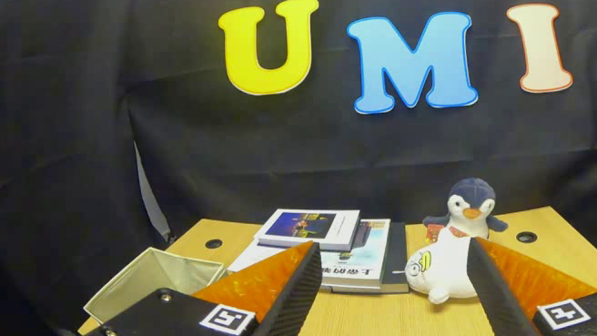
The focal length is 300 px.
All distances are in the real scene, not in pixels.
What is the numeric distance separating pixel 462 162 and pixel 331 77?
469 millimetres

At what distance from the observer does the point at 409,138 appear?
2.584 feet

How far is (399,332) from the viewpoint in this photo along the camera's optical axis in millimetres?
435

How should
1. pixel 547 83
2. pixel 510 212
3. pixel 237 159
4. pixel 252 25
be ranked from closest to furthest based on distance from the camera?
pixel 547 83
pixel 510 212
pixel 252 25
pixel 237 159

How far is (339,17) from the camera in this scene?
2.432 ft

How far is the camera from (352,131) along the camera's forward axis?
84.0cm

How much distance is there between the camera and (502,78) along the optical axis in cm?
62.6

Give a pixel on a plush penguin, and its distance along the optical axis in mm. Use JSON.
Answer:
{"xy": [455, 245], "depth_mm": 488}

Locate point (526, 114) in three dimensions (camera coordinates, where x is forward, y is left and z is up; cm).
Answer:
(62.6, -61.1, 15.6)

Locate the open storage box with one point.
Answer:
[145, 282]

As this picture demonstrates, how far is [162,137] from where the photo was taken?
106.8 cm

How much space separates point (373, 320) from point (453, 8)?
0.89 metres

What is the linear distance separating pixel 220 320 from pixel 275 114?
852 mm

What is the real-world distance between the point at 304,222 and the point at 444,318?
40.5cm

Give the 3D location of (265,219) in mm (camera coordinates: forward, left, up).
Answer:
(1039, 124, -207)

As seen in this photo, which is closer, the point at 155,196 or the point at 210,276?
the point at 210,276

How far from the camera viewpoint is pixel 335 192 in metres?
0.93

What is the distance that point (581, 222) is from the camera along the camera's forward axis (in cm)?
60.0

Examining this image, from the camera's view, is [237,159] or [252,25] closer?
[252,25]
